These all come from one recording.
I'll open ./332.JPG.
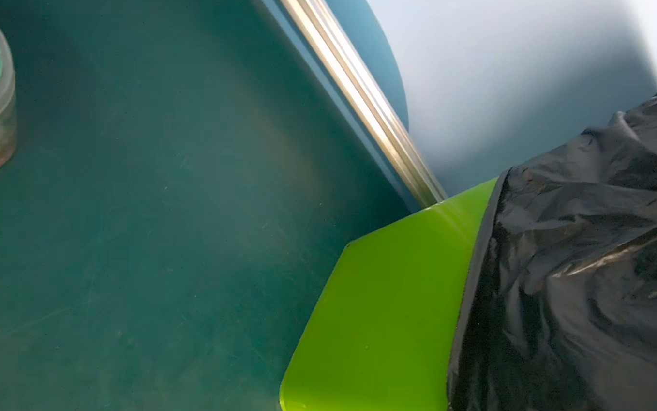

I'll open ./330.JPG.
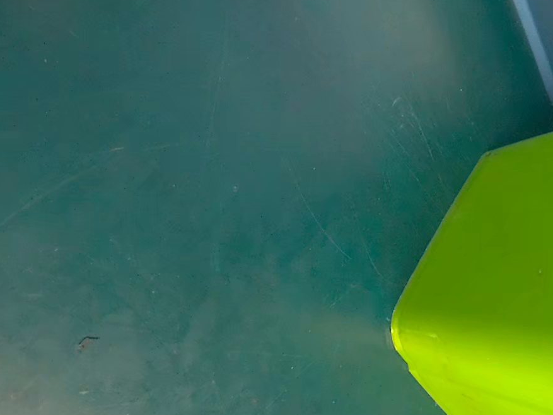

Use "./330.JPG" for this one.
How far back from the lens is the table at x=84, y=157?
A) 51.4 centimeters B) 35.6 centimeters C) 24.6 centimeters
C
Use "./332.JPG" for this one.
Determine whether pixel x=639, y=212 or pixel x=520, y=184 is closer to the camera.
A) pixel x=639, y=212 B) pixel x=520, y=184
A
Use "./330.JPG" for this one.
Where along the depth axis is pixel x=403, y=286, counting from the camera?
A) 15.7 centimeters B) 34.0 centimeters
B
